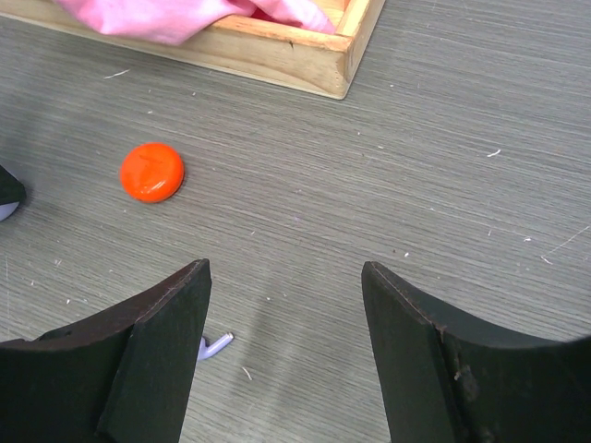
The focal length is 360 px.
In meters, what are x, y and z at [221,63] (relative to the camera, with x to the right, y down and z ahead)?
(-0.062, -0.145, 0.322)

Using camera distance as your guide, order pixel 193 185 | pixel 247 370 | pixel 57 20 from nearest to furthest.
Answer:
pixel 247 370 → pixel 193 185 → pixel 57 20

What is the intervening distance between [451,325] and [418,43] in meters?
0.321

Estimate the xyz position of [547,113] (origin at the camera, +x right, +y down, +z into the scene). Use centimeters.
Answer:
(20.8, -9.1, 29.1)

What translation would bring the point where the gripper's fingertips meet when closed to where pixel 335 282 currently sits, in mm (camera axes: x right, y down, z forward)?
(34, 22, 105)

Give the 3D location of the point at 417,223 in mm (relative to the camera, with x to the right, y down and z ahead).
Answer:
(93, -1, 266)

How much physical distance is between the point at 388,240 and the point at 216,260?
0.126 m

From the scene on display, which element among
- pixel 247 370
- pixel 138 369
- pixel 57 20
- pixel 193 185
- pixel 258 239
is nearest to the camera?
pixel 138 369

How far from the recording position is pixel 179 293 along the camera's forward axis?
4.35 inches

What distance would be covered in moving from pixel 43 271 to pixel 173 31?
0.690 feet

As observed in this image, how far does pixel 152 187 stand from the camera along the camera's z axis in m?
0.273

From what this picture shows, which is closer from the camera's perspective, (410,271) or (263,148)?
(410,271)

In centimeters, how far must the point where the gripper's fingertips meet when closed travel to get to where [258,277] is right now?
11.4

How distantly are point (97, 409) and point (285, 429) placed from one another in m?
0.187

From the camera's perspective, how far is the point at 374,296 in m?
0.129

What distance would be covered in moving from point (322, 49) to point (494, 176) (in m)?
0.162

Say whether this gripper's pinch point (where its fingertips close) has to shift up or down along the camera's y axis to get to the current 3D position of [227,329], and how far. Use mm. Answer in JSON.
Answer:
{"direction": "down", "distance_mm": 54}

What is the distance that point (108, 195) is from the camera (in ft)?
0.964

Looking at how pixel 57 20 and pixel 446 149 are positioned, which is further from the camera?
pixel 57 20

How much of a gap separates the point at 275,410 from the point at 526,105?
0.999 feet

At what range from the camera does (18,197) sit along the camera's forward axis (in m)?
0.281

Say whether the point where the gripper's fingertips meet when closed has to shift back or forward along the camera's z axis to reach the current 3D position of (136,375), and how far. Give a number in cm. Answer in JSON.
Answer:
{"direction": "back", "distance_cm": 6.9}

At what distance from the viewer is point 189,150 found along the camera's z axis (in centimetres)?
30.4

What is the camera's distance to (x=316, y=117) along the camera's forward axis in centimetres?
30.6

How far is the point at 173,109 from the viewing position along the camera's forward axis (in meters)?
0.321

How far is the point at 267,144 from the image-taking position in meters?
0.300

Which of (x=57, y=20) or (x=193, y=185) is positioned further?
(x=57, y=20)
